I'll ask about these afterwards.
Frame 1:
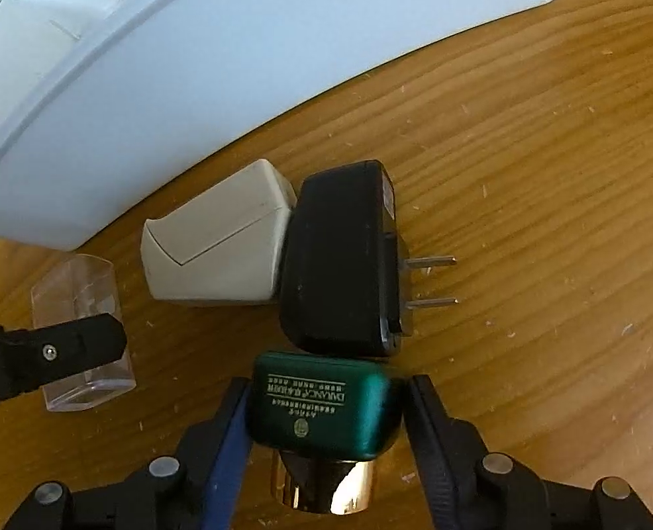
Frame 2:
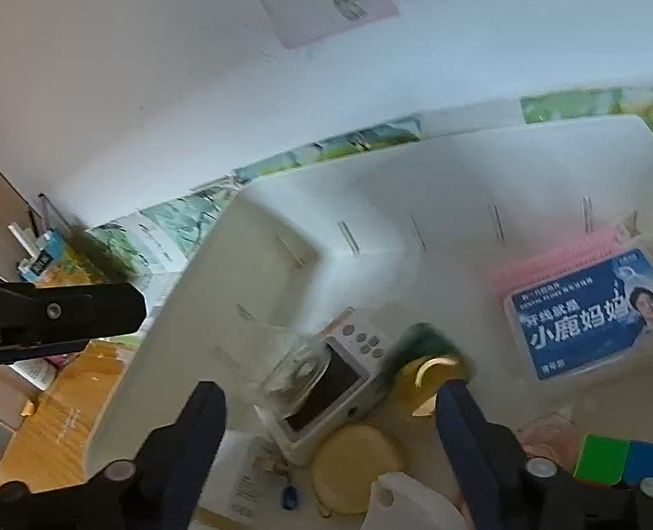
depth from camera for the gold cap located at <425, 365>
0.195 metres
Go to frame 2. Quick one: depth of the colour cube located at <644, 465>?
0.092 metres
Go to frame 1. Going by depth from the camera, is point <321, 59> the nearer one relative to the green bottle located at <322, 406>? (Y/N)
N
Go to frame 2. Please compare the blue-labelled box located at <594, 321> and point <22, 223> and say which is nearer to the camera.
the blue-labelled box located at <594, 321>
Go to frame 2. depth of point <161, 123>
0.289 metres
